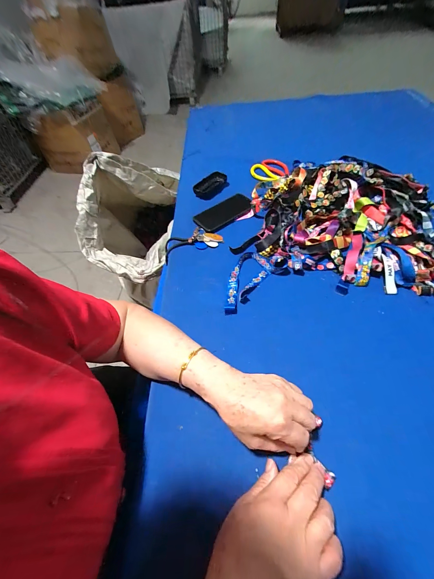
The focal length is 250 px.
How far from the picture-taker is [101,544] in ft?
0.785

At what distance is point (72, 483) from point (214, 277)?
383mm

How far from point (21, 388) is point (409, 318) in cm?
57.7

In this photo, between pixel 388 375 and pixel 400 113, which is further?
pixel 400 113

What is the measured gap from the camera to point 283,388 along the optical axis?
0.315 m

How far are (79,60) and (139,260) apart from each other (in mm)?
2067

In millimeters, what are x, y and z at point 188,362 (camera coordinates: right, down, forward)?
(-41, 104, 351)

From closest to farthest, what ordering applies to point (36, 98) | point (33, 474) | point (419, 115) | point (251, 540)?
point (33, 474) < point (251, 540) < point (419, 115) < point (36, 98)

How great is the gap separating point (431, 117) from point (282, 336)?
1.210 metres

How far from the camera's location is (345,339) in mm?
449

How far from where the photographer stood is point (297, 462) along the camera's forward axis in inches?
12.28

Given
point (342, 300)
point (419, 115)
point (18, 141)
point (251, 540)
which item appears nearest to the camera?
point (251, 540)

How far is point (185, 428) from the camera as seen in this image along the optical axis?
363 mm

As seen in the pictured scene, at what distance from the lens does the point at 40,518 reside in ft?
0.658

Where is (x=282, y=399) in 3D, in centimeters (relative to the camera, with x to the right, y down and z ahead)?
(7.9, 13.3, 29.8)

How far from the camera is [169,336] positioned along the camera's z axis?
37.7 cm

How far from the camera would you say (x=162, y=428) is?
1.201ft

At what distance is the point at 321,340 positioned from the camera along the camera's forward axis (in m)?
0.456

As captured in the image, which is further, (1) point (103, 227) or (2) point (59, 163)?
(2) point (59, 163)

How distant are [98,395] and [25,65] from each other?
8.429 ft

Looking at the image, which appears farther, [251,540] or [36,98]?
[36,98]

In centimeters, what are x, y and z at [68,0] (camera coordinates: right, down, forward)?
(-103.7, -201.9, 171.4)

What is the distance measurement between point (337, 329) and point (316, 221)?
0.274 metres
